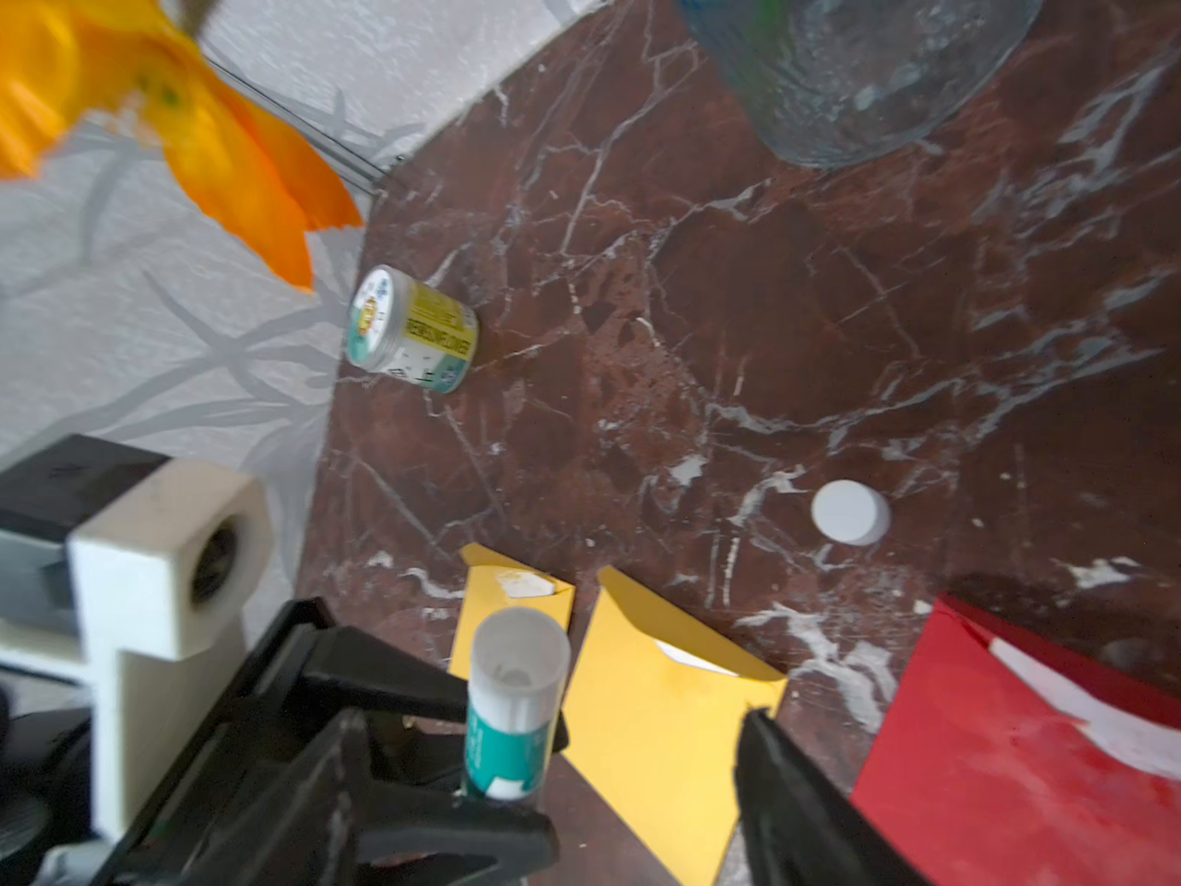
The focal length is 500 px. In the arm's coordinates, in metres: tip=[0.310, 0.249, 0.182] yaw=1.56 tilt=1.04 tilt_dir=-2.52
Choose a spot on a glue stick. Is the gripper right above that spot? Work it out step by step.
Glue stick: pixel (514, 705)
Where the gripper would land: (841, 668)
Gap right in the picture ≈ -0.018 m
Gap up in the picture ≈ 0.001 m
Picture right, in the arm's axes = (cos(yaw), sin(yaw)) = (cos(1.56), sin(1.56)) = (0.011, 1.000)
Picture up, in the arm's axes = (-sin(yaw), cos(yaw)) = (-1.000, 0.011)
Move = gap right × picture right + gap up × picture up = -0.018 × (0.011, 1.000) + 0.001 × (-1.000, 0.011) = (-0.001, -0.018) m
Goal = tip + move = (0.310, 0.249) + (-0.001, -0.018) = (0.309, 0.231) m
Length of the move = √((-0.001)² + (-0.018)²) = 0.018 m
Lined up (within 0.02 m)? 0.018 < 0.02, so yes
